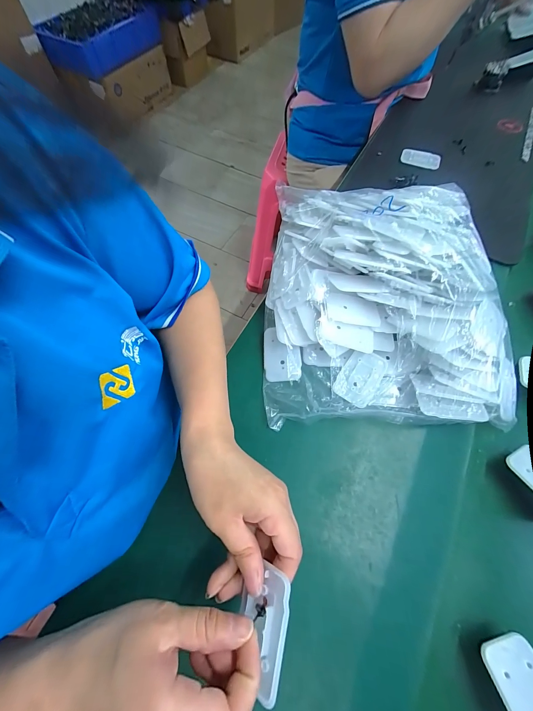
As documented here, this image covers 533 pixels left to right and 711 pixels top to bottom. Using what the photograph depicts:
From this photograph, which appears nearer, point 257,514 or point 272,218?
point 257,514

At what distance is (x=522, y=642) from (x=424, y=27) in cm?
79.3

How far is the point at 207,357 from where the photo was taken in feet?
0.839

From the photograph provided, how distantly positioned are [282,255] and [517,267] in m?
0.368

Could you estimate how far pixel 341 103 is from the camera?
59.3 centimetres

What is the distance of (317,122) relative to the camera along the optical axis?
25.29 inches

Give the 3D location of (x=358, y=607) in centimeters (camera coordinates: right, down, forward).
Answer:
(8.2, 22.5, 24.4)

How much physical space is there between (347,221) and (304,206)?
7.2 centimetres

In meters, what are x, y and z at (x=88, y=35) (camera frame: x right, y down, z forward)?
(-0.931, -1.672, 1.425)

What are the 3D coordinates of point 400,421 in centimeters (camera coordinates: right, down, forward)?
(14.5, 7.1, 29.5)

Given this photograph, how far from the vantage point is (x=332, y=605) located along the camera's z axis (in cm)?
24.4

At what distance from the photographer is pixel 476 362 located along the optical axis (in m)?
0.289

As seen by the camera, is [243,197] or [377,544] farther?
[243,197]

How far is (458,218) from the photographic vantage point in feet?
1.121

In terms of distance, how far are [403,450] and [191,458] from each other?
232 mm

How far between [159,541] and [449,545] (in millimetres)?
278

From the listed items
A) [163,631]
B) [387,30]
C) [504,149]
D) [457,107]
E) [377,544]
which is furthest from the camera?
[457,107]

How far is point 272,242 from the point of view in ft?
3.309

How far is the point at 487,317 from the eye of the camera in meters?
0.295

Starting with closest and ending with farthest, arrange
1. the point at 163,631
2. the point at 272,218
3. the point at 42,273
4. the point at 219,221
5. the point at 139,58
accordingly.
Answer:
1. the point at 42,273
2. the point at 163,631
3. the point at 272,218
4. the point at 219,221
5. the point at 139,58

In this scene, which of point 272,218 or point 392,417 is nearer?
point 392,417

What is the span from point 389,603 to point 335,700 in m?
0.082

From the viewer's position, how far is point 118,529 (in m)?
0.215
